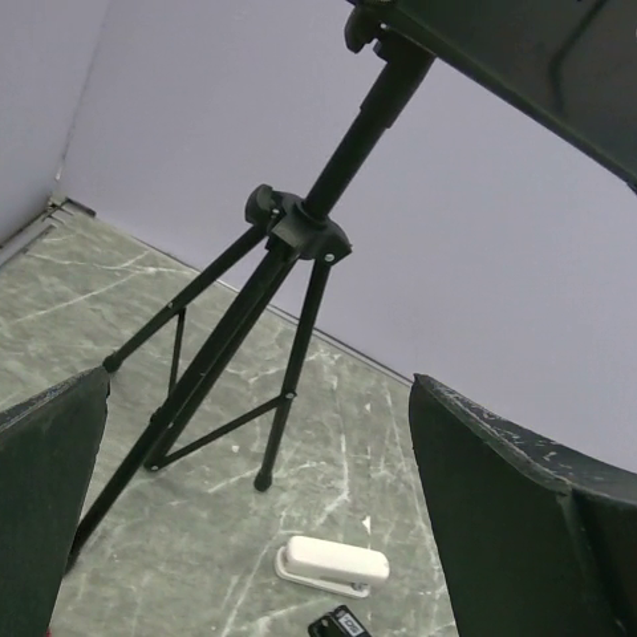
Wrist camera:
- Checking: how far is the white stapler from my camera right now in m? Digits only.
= 0.484
